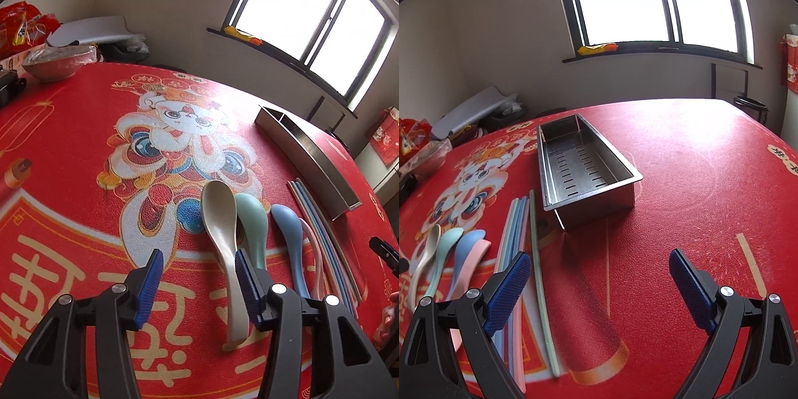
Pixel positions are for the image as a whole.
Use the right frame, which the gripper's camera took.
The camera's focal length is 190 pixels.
Question: How much distance separates the camera from the chopsticks at <523, 234>? A rough figure will do. Reply in plain English.
Answer: Somewhere near 20 cm.

Question: Does the camera see point <694, 102> at a greater distance than the tray at <582, 165>? Write 1 for yes and 0 for no.
Answer: 1

Question: I need to know which is nearer the camera, point <736, 238> or point <625, 75>. Reply in plain English.
Answer: Point <736, 238> is closest.

Question: From the camera, how far is point <664, 64>? A rough figure will do. Reply in plain English.
Answer: Estimated at 99 cm.

Question: please estimate depth for point <521, 73>
A rough figure will do. Reply in plain English.
Answer: It's about 102 cm away.

Question: What's the length of the vector from the tray at <582, 165> to the chopsticks at <523, 234>? A rough figure will do. Reply in plain English.
Answer: I'd say 14 cm.

